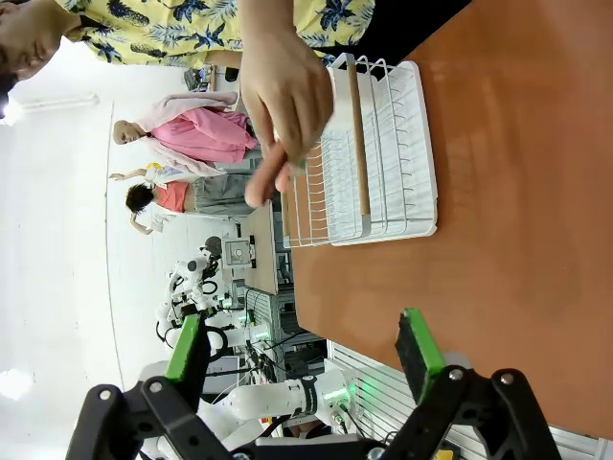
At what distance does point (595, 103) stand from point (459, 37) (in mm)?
266

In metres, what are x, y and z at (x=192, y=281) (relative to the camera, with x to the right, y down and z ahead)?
(-0.747, 0.287, 2.171)

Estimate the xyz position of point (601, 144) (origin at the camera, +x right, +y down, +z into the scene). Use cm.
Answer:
(30.7, -9.7, 26.1)

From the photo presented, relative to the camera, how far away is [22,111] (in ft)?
13.32

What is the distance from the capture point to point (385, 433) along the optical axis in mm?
790

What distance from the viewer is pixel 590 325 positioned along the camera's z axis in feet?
0.91

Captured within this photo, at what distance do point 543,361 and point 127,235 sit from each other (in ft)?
17.09

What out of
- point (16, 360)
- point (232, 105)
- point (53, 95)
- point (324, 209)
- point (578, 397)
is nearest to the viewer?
point (578, 397)

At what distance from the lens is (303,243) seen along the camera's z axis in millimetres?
1187

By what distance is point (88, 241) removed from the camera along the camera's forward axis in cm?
443.2

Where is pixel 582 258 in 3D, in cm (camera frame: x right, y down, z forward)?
(29.9, 2.3, 29.4)

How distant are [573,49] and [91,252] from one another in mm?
5416

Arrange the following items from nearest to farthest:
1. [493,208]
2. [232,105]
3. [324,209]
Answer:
1. [493,208]
2. [324,209]
3. [232,105]

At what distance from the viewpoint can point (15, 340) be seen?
3562 millimetres

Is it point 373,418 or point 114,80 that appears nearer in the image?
point 373,418

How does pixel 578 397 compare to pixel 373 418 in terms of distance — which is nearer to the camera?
pixel 578 397

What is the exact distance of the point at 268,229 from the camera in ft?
7.32

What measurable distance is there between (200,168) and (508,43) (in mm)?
2196

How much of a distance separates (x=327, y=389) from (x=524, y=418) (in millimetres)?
977

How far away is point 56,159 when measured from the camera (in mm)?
4330

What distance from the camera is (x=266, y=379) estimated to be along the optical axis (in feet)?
7.23

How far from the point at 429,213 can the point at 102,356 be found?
16.655ft

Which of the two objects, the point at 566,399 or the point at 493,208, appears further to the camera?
the point at 493,208
